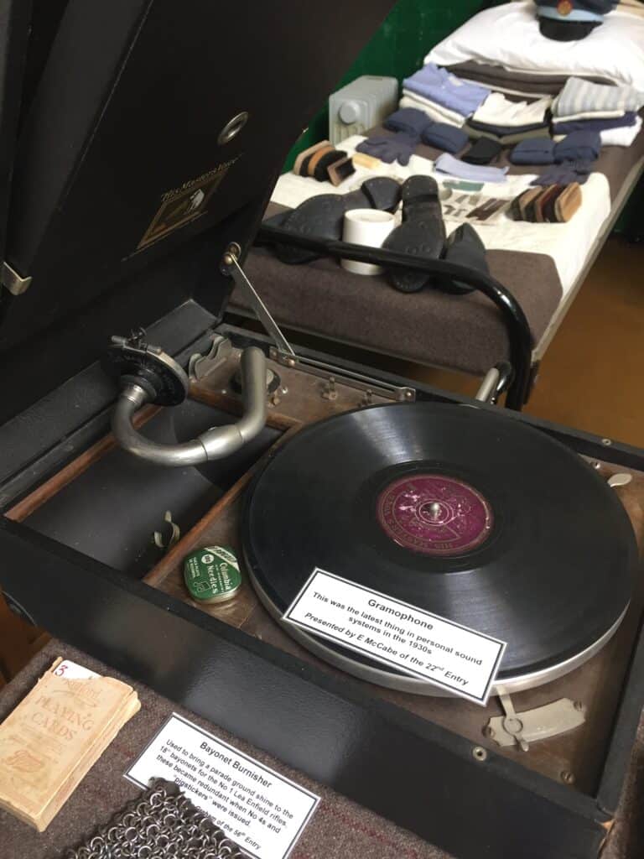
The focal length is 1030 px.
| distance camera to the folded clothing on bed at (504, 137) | 2.89 metres |
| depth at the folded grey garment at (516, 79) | 3.08 metres |
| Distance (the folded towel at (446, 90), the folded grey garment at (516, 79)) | 0.23 metres |
